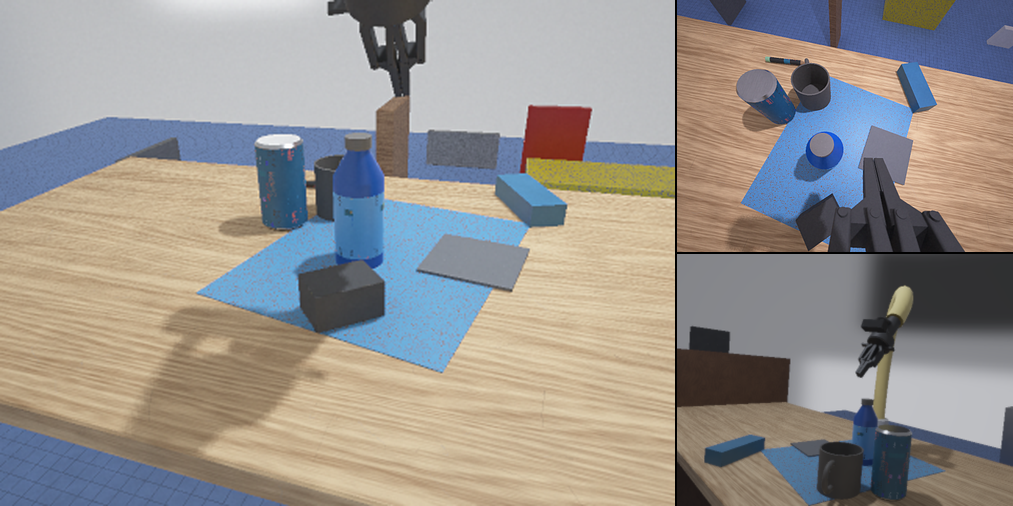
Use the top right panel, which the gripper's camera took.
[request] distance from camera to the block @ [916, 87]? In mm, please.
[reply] 353 mm
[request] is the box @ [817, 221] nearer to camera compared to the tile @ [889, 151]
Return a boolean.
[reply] true
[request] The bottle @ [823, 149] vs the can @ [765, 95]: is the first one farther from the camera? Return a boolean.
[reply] false
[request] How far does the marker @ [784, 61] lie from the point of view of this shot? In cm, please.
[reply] 37.5 cm
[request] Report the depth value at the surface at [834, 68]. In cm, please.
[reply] 39.3 cm
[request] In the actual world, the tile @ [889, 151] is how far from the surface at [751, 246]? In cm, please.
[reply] 33.8 cm
